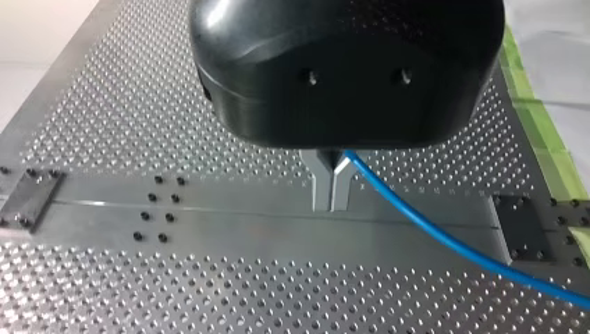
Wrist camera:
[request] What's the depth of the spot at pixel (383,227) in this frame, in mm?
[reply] ~531 mm.
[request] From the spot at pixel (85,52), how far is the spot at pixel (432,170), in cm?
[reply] ~63.5 cm.
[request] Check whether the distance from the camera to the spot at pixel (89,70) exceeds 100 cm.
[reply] No.
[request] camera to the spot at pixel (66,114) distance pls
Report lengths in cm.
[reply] ~65.5 cm.
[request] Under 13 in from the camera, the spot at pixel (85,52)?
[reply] No.
